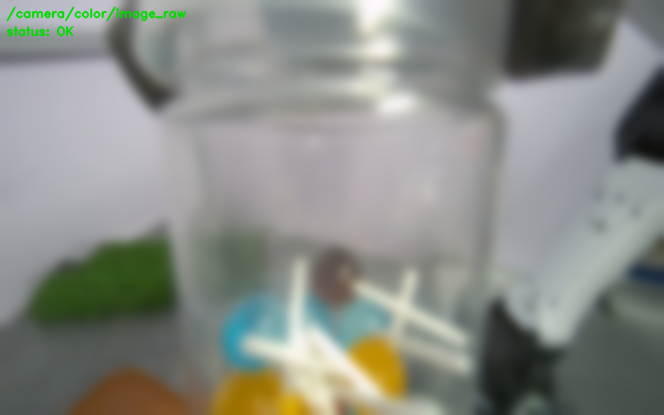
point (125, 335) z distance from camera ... 0.44 m.
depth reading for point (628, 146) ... 0.27 m.
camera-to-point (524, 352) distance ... 0.31 m.
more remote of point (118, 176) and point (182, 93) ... Point (118, 176).
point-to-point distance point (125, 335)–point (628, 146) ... 0.67 m.
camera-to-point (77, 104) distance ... 0.52 m.
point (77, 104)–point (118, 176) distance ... 0.15 m.
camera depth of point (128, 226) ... 0.66 m.
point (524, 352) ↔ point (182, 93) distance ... 0.38 m.
